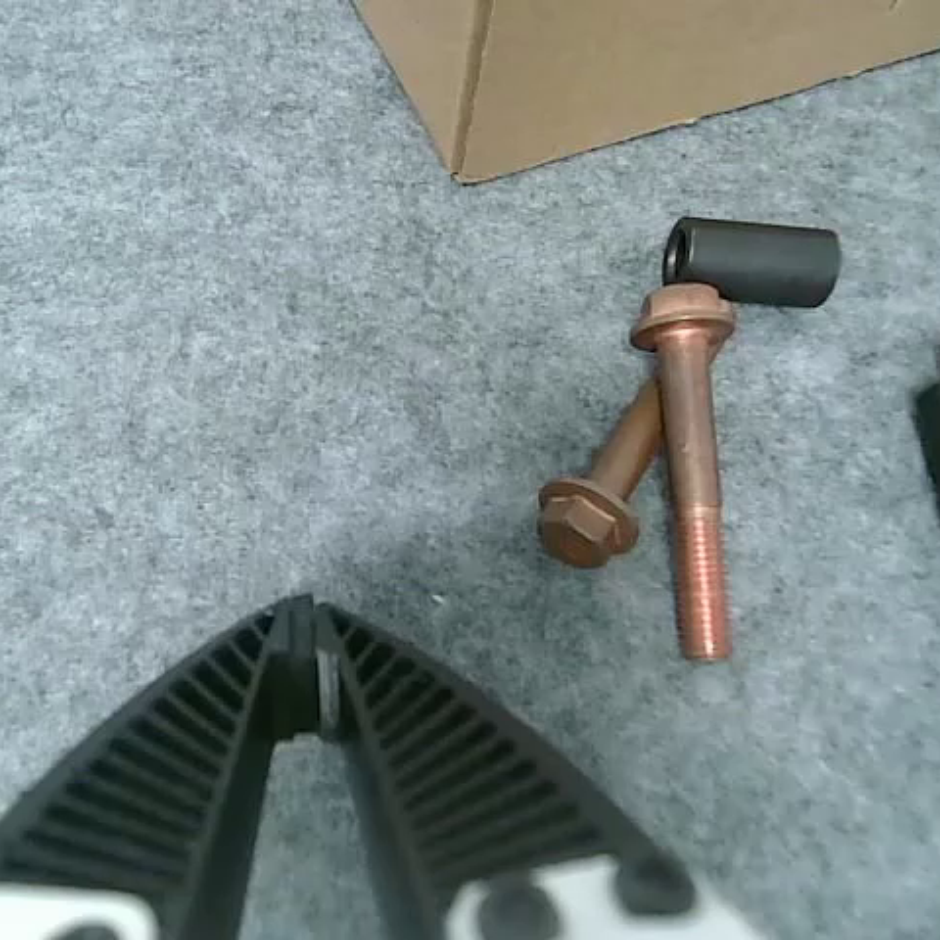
Query: Can you tell whether the black sleeve is broader than 1.4 in? Answer yes or no.
Result: no
Query: Estimate the camera's range to the cardboard box. Reply in plain English.
Result: The cardboard box sits about 7.8 in away.
